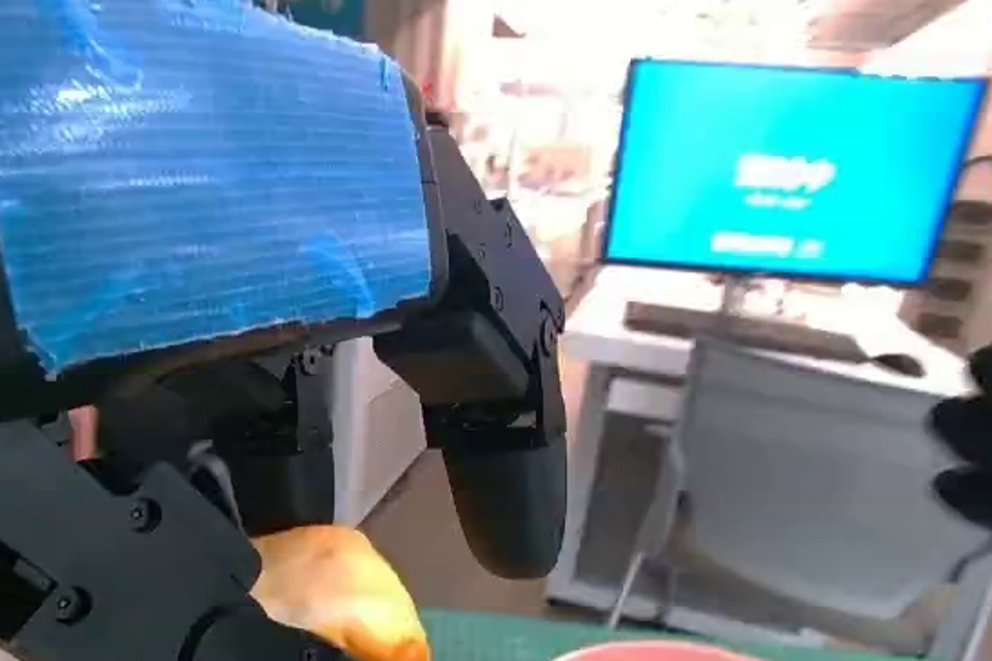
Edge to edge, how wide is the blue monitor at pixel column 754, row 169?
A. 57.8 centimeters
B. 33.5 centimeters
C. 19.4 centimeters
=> B.
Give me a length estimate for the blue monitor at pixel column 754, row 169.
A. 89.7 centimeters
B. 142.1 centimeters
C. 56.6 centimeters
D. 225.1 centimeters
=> C.
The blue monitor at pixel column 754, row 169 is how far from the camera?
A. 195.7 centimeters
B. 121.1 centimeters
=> B.
